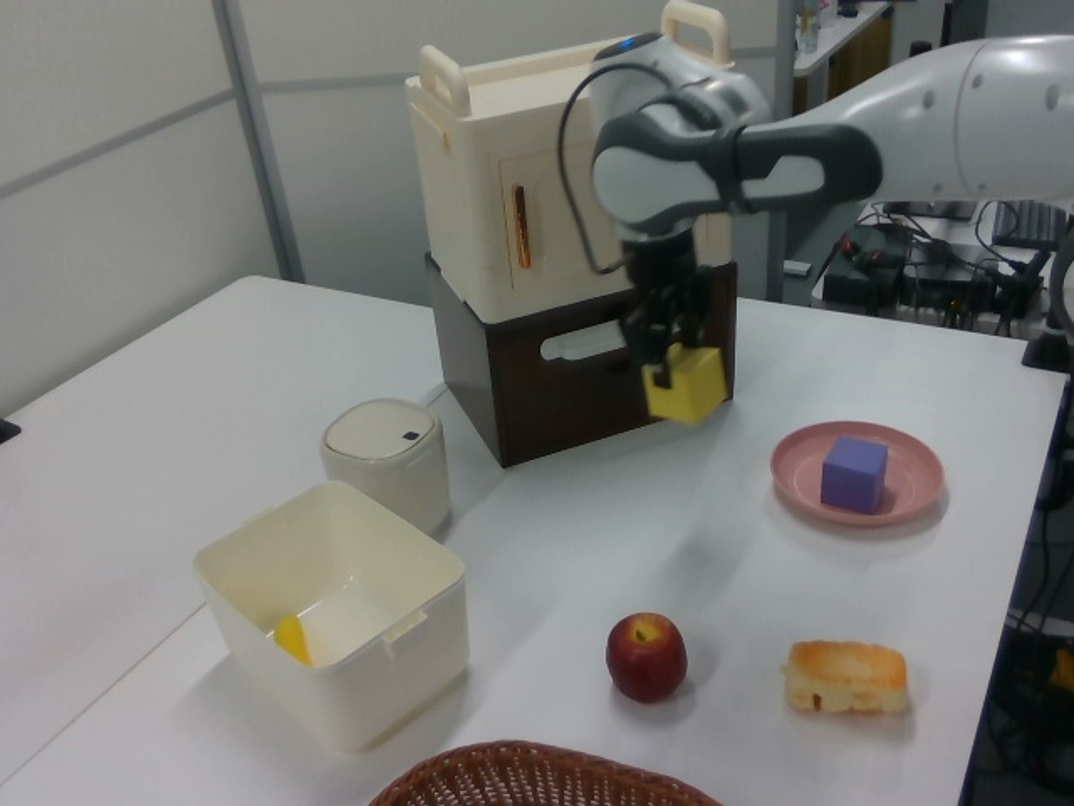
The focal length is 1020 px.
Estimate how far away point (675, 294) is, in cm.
106.3
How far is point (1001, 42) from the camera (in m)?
0.681
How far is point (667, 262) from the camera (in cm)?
101.2
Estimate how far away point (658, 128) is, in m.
0.826
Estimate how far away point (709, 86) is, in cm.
87.7
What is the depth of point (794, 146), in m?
0.739
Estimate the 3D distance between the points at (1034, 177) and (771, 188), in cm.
17.9
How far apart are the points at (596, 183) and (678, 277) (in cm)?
19.1
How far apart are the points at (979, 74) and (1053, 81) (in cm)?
4.9
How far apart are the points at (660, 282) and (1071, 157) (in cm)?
43.7
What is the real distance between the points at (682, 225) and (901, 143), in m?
0.304
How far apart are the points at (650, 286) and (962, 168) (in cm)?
37.8
